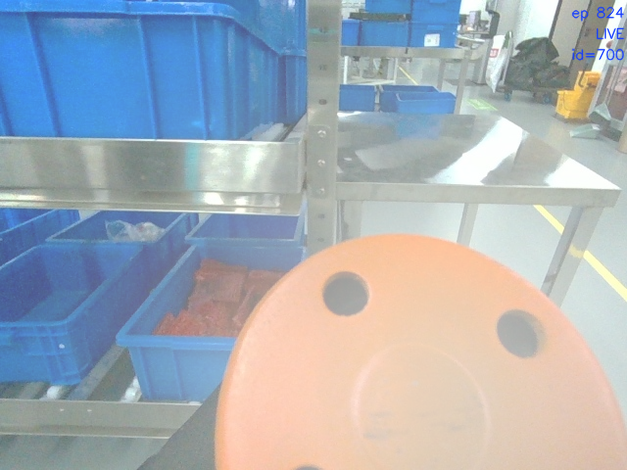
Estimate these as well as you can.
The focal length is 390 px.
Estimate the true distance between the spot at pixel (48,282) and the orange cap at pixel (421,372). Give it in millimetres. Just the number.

1391

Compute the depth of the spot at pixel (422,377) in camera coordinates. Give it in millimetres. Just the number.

73

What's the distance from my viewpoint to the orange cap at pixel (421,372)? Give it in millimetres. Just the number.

73

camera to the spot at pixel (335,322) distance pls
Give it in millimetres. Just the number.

79

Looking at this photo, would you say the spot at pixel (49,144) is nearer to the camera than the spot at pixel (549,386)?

No

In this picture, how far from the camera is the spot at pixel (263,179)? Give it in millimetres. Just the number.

524

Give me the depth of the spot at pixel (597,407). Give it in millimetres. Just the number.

69

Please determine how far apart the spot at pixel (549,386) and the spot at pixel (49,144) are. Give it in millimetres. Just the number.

600

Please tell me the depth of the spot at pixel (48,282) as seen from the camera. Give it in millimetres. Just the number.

1181

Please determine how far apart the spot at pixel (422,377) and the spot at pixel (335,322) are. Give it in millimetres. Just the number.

19

